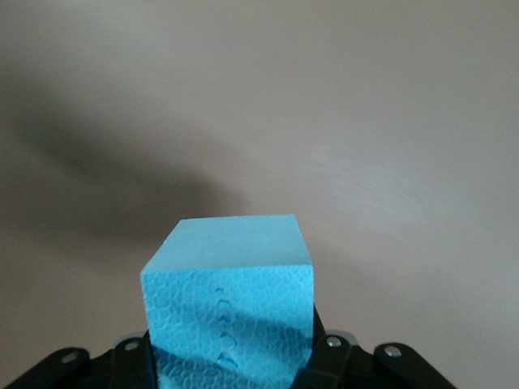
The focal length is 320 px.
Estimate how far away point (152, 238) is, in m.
0.266
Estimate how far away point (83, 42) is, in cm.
24.2
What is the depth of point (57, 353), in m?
0.104
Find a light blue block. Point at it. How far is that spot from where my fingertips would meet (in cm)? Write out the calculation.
Where the fingertips would meet: pixel (240, 310), depth ≈ 16.4 cm
Light blue block: pixel (228, 283), depth ≈ 10.6 cm
Ahead = object depth - fingertip depth = 10.6 - 16.4 = -5.8 cm
Right of the fingertips ≈ 0.0 cm
Down from the fingertips ≈ -3.0 cm
Total distance = sqrt(ahead^2 + right^2 + down^2) = sqrt((-5.8)^2 + 0.0^2 + (-3.0)^2) = 6.5 cm
